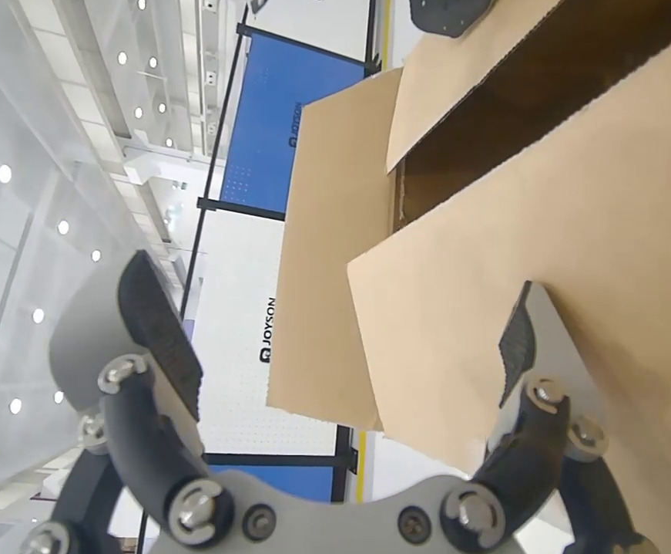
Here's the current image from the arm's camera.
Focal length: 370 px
What's the depth of the surface at (260, 132) in this frame? -> 251 centimetres
What's the depth of the surface at (313, 158) in this frame? -> 37 centimetres
What's the depth of the surface at (413, 471) in this frame? -> 164 centimetres
What's the depth of the surface at (459, 142) in this frame? -> 32 centimetres
What's the depth of the surface at (290, 133) in this frame? -> 258 centimetres
What's the depth of the surface at (230, 167) in this frame? -> 239 centimetres
